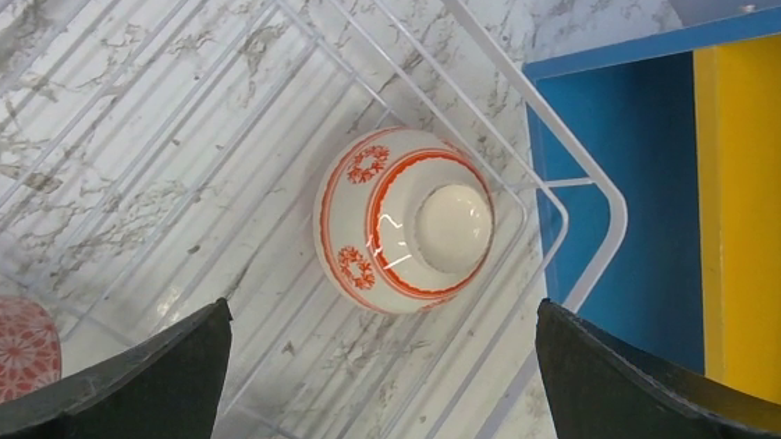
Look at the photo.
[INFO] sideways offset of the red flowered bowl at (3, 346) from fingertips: 13.4 cm left.
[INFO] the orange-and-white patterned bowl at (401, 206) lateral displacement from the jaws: 0.9 cm right.
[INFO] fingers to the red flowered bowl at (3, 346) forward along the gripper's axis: 1.5 cm.
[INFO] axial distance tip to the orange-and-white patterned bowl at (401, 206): 11.3 cm.
